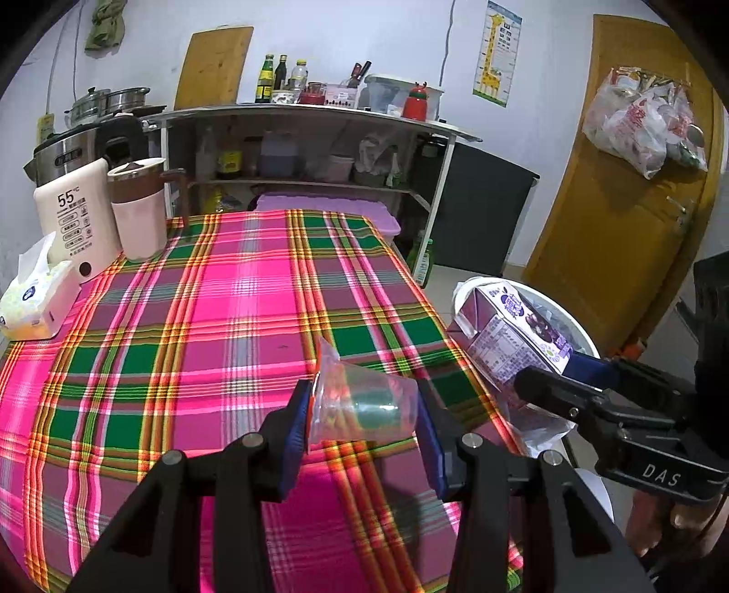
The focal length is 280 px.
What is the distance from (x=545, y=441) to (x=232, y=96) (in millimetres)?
1445

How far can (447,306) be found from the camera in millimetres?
1205

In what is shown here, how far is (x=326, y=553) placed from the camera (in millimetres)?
119

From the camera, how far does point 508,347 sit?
0.444 feet

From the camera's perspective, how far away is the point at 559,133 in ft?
3.317

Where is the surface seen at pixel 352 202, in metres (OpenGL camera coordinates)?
(-0.031, 0.468, -1.118)

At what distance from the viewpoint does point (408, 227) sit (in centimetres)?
129.7

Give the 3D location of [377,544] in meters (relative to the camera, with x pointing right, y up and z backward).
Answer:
(0.010, -0.140, -0.128)

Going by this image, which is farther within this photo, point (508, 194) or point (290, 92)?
point (508, 194)

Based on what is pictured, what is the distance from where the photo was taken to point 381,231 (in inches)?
36.90

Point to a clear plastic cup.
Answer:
[365,404]

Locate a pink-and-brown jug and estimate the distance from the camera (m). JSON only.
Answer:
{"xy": [139, 208], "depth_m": 0.256}

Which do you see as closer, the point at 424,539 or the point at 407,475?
the point at 424,539

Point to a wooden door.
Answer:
[638,183]

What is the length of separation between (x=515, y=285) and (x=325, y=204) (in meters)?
0.850

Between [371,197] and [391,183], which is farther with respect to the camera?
[371,197]

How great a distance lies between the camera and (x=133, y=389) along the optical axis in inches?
6.73

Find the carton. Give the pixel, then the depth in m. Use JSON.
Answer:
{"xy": [515, 335], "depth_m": 0.132}

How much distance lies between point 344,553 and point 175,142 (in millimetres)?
1163

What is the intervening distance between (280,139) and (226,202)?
388 millimetres

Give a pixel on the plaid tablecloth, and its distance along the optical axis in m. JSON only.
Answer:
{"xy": [228, 310], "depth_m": 0.263}

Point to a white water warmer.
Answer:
(75, 219)

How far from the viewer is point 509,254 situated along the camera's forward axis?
4.845ft
